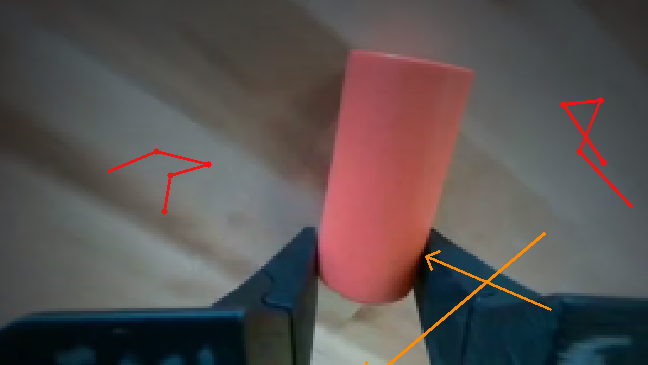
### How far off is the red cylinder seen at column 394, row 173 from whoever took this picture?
7.3 cm

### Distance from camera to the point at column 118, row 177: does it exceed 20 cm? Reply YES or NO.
NO

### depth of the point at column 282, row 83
10.0 cm

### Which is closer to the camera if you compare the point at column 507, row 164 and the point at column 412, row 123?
The point at column 412, row 123

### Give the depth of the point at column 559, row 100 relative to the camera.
10.1 cm

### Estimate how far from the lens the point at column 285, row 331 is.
6.2 cm

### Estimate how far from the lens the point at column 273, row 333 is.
5.6 cm

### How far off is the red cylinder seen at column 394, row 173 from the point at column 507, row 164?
5.7 cm

